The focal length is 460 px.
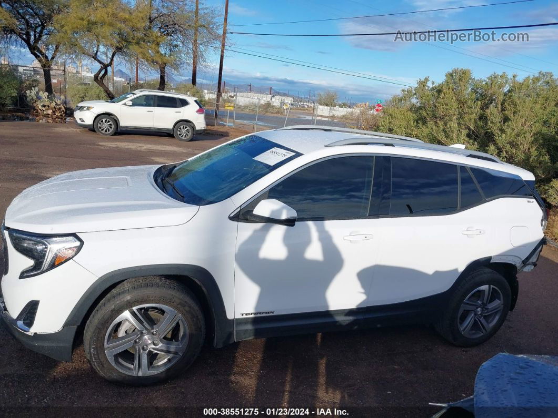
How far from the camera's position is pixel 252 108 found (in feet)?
103

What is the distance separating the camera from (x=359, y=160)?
376cm

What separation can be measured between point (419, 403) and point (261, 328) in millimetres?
1300

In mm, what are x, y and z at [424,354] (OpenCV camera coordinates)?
(1298, 1304, 4137)

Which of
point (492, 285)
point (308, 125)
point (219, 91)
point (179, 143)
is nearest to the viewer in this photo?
point (492, 285)

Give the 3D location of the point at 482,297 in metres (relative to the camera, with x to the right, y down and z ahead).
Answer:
(1.86, 0.81, 4.21)

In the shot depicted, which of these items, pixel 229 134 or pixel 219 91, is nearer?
pixel 229 134

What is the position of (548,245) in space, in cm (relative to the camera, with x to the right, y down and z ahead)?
(478, 65, 819)

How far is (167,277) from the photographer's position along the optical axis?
3.16 metres

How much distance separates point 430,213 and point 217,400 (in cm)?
223

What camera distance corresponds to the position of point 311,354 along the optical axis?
3914 millimetres

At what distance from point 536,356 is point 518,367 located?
0.26m

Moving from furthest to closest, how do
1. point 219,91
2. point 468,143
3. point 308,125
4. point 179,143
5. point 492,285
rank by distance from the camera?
point 219,91
point 179,143
point 468,143
point 308,125
point 492,285

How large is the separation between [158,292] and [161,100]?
15452 millimetres

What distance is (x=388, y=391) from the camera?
139 inches

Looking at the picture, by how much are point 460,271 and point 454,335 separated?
625 millimetres

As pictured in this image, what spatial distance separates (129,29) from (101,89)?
334 cm

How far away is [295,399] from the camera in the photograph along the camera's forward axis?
10.8 feet

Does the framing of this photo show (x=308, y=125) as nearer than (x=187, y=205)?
No

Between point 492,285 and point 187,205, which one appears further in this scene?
point 492,285

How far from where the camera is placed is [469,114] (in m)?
10.9

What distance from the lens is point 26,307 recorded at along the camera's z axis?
9.48 ft

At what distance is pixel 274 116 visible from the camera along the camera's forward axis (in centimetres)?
4262
